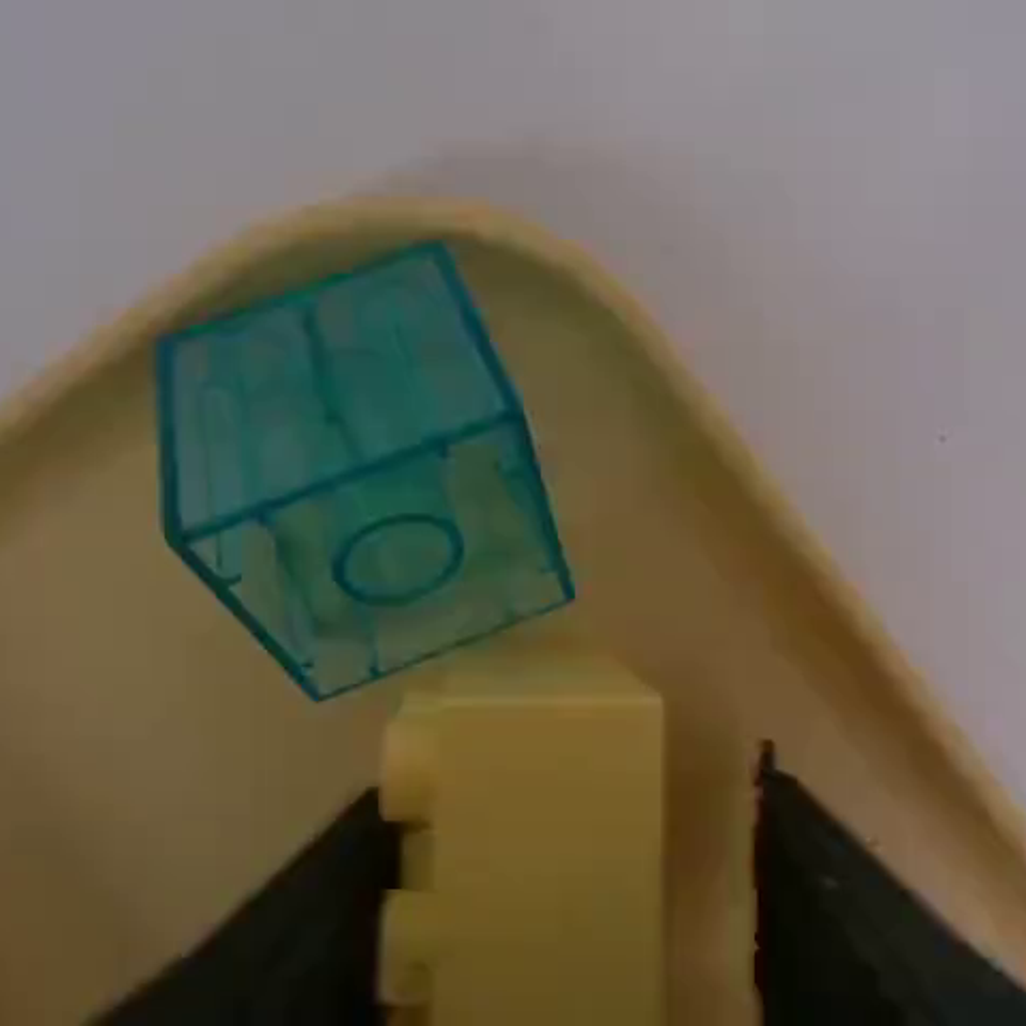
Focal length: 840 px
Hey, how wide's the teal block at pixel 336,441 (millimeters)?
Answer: 33 millimeters.
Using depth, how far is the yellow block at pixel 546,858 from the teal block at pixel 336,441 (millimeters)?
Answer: 41 millimeters.
